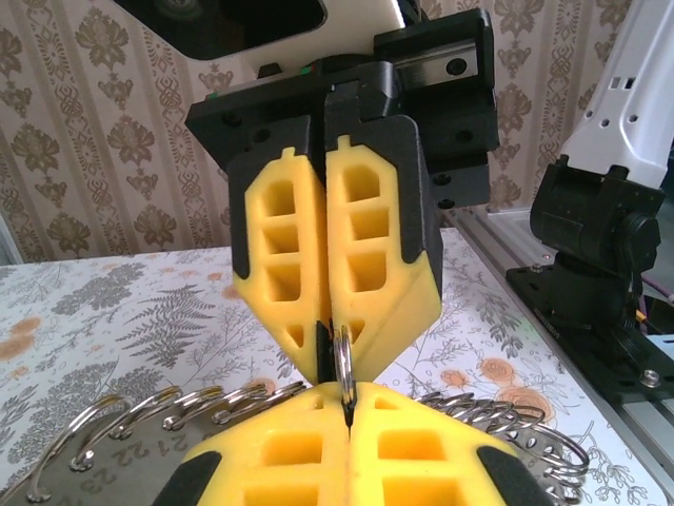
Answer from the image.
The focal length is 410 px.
farther object (the spot at pixel (613, 256) | the spot at pixel (142, 313)): the spot at pixel (142, 313)
the spot at pixel (427, 387) vs the spot at pixel (447, 80) farther: the spot at pixel (427, 387)
farthest of the spot at pixel (398, 63) and the spot at pixel (75, 196): the spot at pixel (75, 196)
the spot at pixel (441, 134) z-depth: 0.138 metres
the spot at pixel (613, 256) distance from the spot at pixel (427, 387): 0.180 metres
distance from the spot at pixel (142, 313) to the spot at pixel (398, 63): 0.438 metres
distance between the spot at pixel (441, 134) and the spot at pixel (447, 80): 0.017 metres
